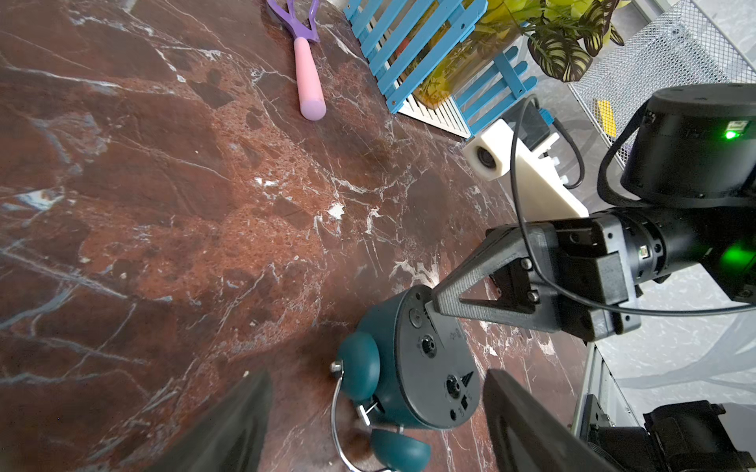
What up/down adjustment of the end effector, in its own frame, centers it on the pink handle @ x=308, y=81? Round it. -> Move 10 cm up.
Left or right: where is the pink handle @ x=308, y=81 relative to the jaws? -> Pretty sure it's left.
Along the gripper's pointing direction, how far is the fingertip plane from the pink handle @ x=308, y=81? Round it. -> About 24 cm, forward only.
